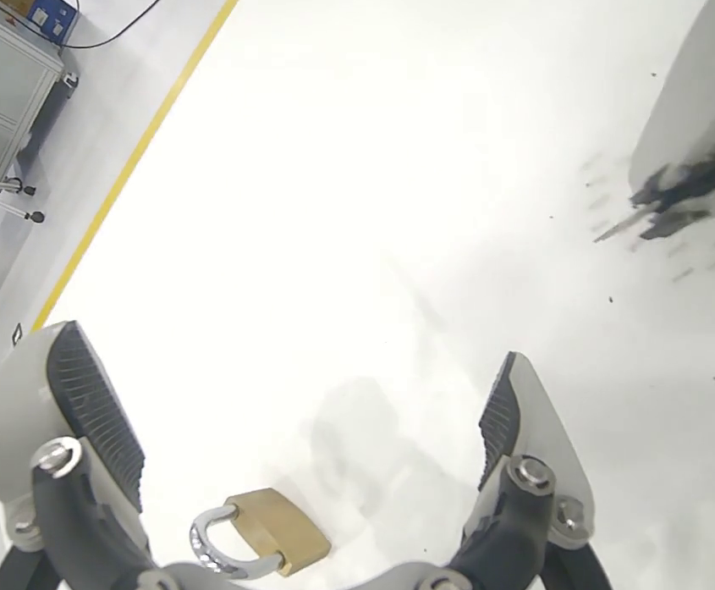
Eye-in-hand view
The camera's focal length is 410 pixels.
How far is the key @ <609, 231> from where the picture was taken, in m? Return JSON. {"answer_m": 0.162}
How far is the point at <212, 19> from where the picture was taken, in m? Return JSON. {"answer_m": 1.675}
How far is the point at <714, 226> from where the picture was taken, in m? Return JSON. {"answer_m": 0.147}
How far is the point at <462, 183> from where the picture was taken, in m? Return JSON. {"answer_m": 0.195}
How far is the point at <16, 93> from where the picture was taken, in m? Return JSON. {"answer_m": 2.172}
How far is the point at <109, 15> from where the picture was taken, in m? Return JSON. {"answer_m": 2.337}
